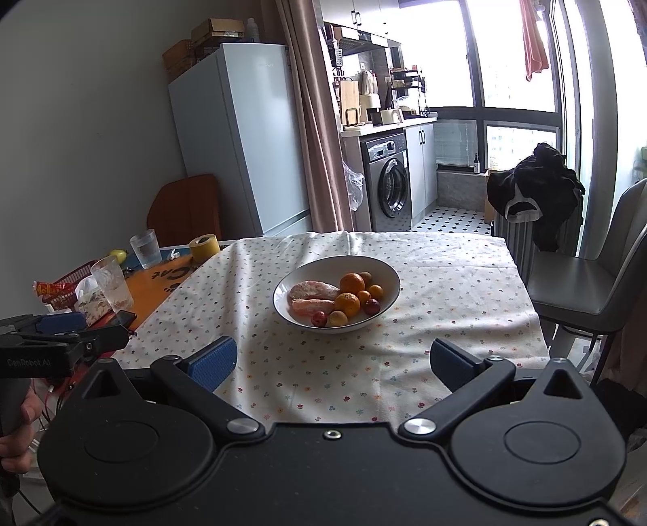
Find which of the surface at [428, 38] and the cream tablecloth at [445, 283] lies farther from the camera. surface at [428, 38]
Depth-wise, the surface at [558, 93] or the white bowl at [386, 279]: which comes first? white bowl at [386, 279]
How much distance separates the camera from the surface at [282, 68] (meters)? 1.177
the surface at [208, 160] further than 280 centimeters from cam no
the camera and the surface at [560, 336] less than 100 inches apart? yes
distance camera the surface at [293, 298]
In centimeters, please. 50.6
